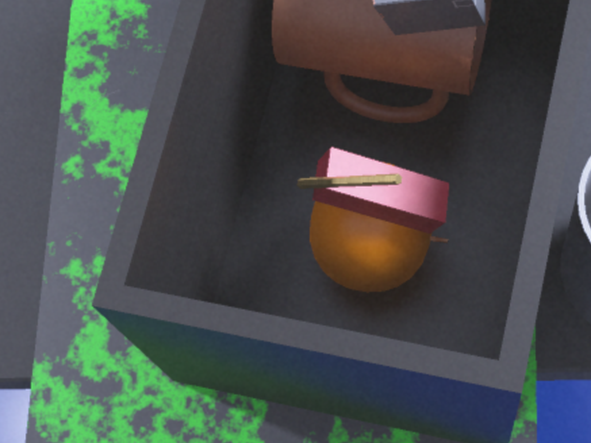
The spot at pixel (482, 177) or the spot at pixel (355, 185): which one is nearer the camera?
the spot at pixel (355, 185)
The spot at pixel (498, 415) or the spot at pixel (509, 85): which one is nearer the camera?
the spot at pixel (498, 415)
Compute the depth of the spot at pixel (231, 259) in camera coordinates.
74.1 cm
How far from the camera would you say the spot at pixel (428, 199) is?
65.0 cm
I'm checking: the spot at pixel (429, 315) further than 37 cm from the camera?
yes
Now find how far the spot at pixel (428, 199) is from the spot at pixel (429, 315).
9.3 cm
